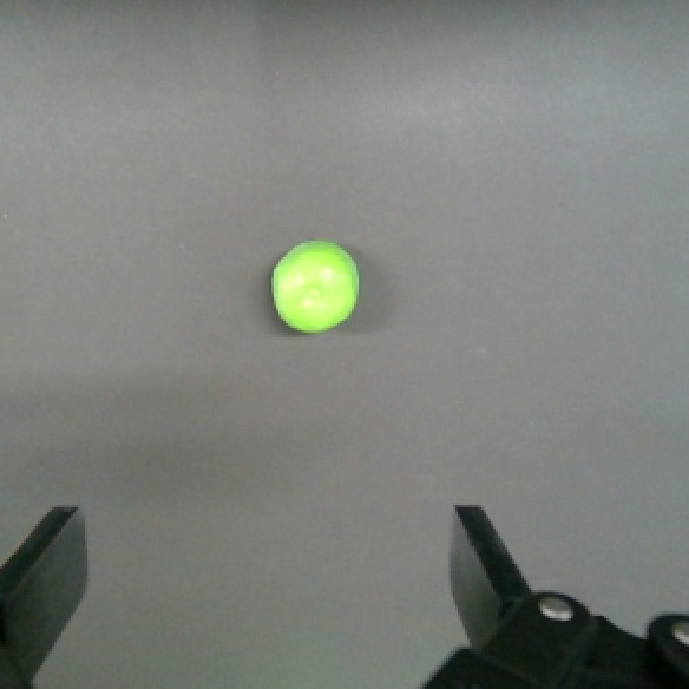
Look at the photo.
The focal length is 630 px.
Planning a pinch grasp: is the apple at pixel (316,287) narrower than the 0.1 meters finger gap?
yes
